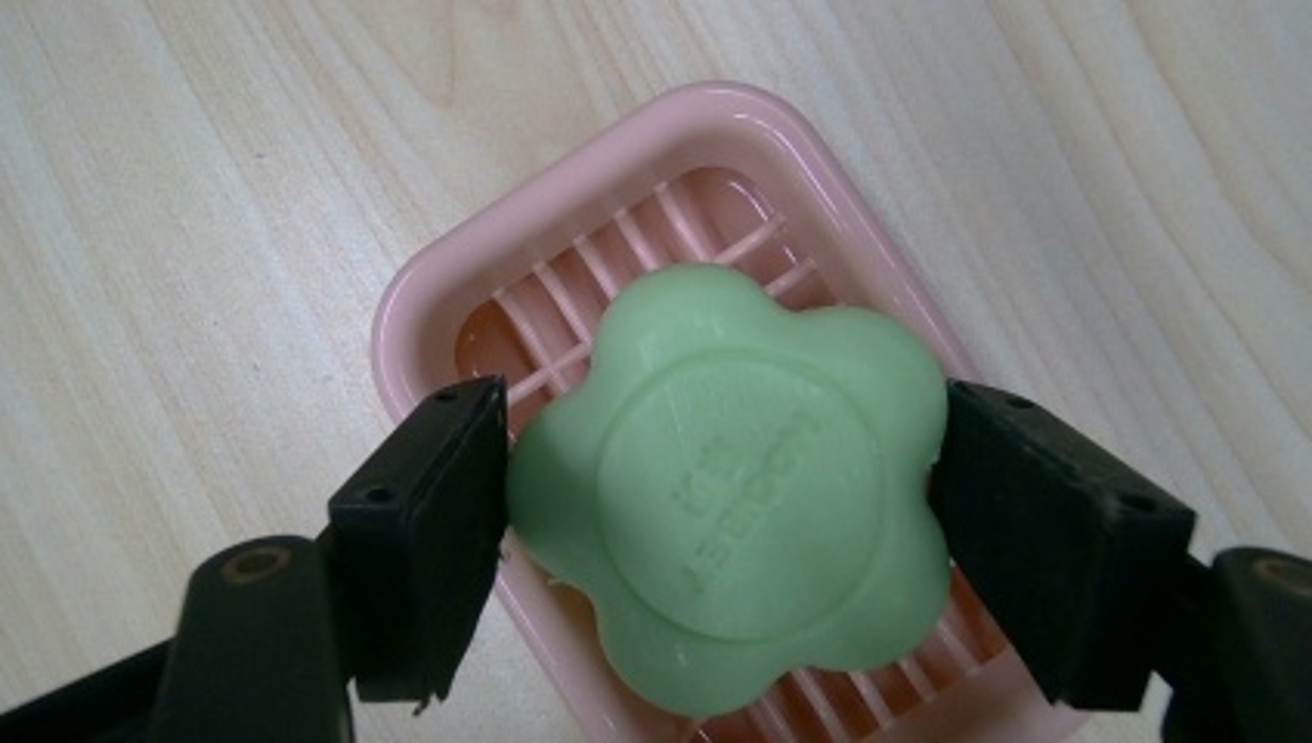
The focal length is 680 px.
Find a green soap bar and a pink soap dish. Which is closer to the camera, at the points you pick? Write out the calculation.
Green soap bar: pixel (716, 475), depth ≈ 9.0 cm
Pink soap dish: pixel (707, 184), depth ≈ 12.6 cm
Depths: 9.0 < 12.6
Closer to the camera: green soap bar
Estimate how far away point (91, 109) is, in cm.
15.0
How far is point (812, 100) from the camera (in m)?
0.140
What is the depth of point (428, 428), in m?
0.079
